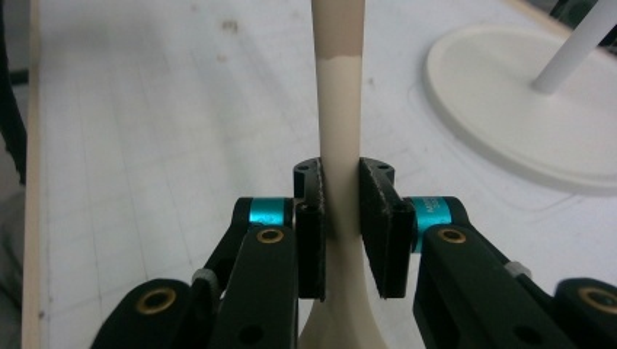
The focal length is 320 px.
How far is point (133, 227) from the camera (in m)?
0.188
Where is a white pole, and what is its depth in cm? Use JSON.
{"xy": [598, 22], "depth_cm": 22.3}
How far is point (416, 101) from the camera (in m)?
0.272
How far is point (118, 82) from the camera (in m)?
0.261
